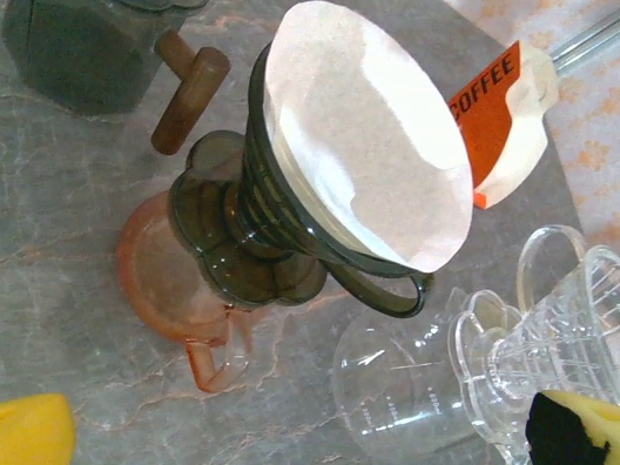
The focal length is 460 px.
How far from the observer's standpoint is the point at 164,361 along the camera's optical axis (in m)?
0.269

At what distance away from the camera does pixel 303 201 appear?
0.489ft

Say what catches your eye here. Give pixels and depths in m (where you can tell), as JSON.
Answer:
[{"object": "clear carafe", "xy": [398, 398]}, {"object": "white paper filter", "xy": [369, 152], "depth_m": 0.171}]

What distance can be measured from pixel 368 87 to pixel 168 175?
0.589 ft

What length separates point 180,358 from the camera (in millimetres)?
275

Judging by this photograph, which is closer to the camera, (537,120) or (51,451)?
(51,451)

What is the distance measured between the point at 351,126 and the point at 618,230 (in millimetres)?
782

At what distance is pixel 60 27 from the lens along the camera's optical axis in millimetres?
241

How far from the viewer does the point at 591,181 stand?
0.824m

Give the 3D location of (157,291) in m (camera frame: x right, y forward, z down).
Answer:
(-0.084, 0.251, 0.033)

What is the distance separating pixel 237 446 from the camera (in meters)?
0.277

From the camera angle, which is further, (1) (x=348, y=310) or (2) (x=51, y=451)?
(1) (x=348, y=310)

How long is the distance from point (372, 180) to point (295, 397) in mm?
202

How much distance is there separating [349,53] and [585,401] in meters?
0.144

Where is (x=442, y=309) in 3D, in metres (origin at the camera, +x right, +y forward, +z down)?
(0.128, 0.452, 0.075)

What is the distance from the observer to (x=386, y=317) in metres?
0.398

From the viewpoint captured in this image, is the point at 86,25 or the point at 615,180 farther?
the point at 615,180

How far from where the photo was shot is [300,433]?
0.306 m
